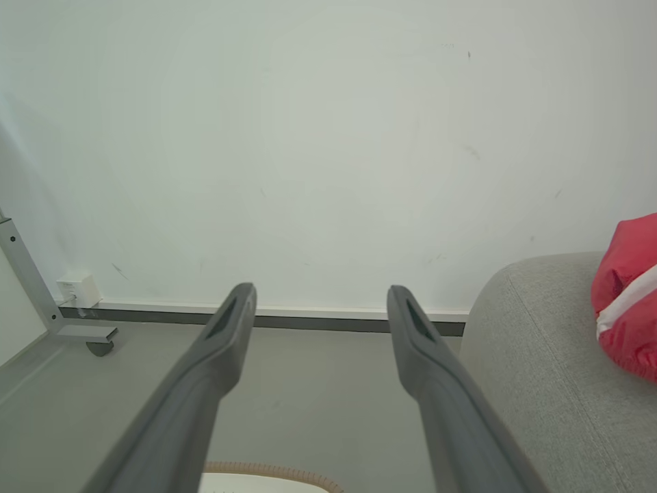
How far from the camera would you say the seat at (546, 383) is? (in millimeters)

293

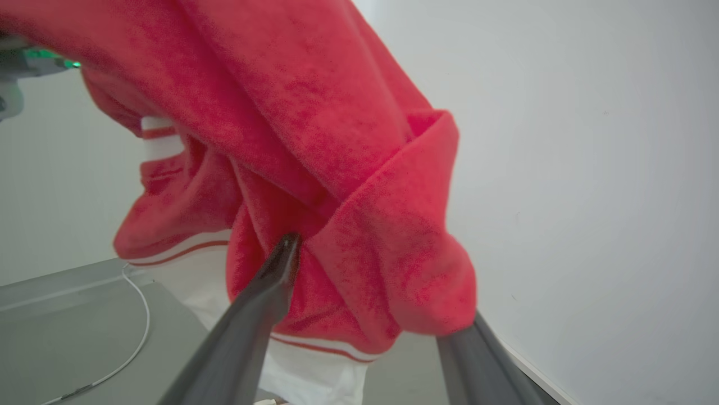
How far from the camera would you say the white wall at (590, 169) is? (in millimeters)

386

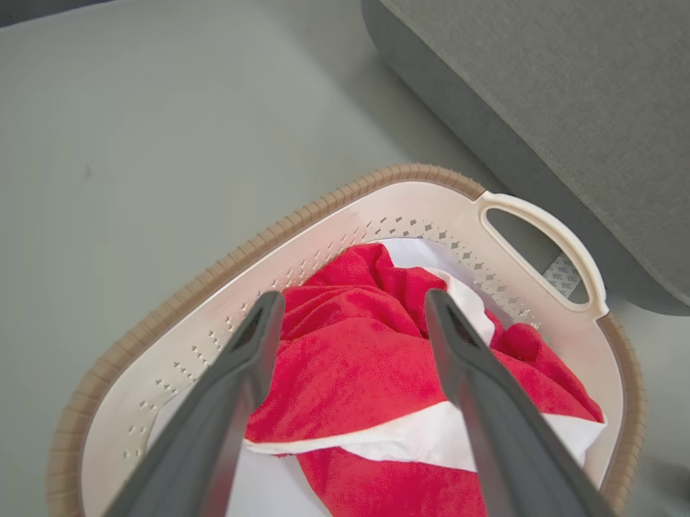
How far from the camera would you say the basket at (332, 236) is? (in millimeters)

262

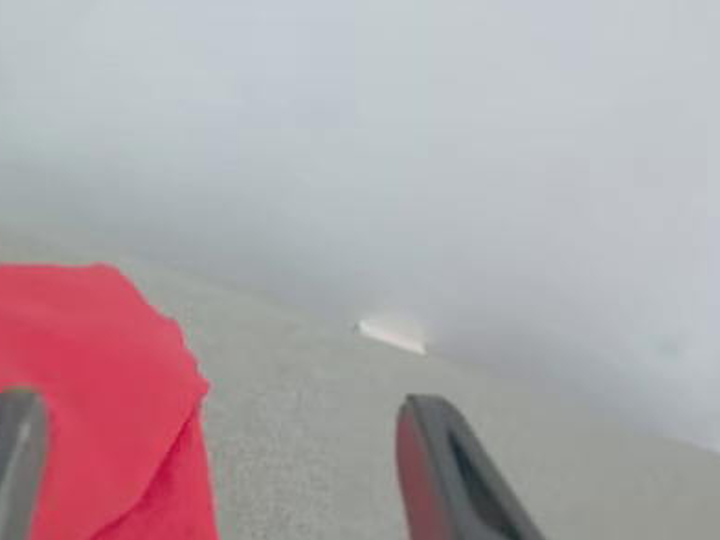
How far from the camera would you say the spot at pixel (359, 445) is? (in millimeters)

407

